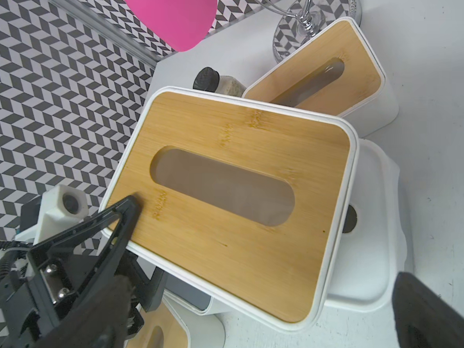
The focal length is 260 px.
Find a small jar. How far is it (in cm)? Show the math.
Location: (212, 82)
Opposite edges: (195, 77), (243, 85)
Size in the image = √((243 - 195)² + (85 - 77)²) = 49 px
Physical size ≈ 7.1 cm
Distance from the camera = focal length · physical size / size in the image = 260 · 7.1 / 49 = 37.7 cm
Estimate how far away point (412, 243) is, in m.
0.248
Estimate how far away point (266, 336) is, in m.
0.306
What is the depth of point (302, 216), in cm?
16.5
